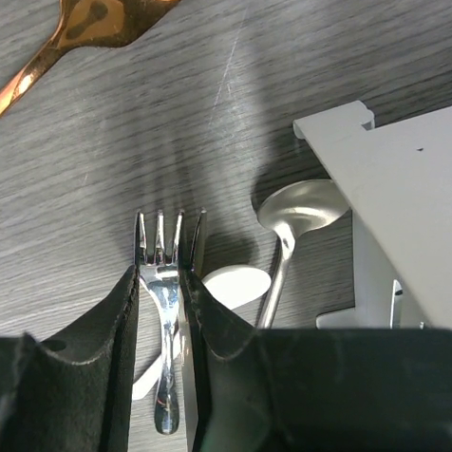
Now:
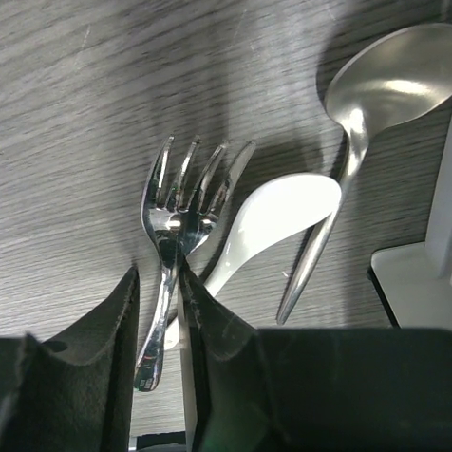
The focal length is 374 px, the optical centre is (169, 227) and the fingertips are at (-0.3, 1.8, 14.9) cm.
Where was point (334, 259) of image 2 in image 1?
[286, 323]
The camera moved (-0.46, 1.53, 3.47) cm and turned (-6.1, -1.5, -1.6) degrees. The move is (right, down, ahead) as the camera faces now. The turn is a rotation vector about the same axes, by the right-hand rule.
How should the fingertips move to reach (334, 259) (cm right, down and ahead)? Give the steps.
In image 1: (286, 323)
Lens distortion: small
Corrected for the turn = (286, 323) rotated by (6.1, 1.5, 1.6) degrees = (292, 285)
Shift in x = 292 - 334 = -42 px
Pixels from centre = 292 - 169 = 123 px
Depth = (focal length * move right - pixels from centre * move ahead) / shift = (374 * (-0.46) - 123 * 3.47) / (-42) = (-172.04 - 426.81) / (-42) = -598.85 / (-42) = 14.3 cm
Right of the camera = (x - centre x) * depth / focal length = (334 - 169) * 14.3 / 374 = 6.3 cm
Down from the camera = (y - centre y) * depth / focal length = (259 - 227) * 14.3 / 374 = 1.2 cm
Offset = (right, down, depth) - fingertips = (6.3, 1.2, 14.3) - (-0.3, 1.8, 14.9) = (6.6, -0.6, -0.6) cm
Would closing now pinch that exact spot? no
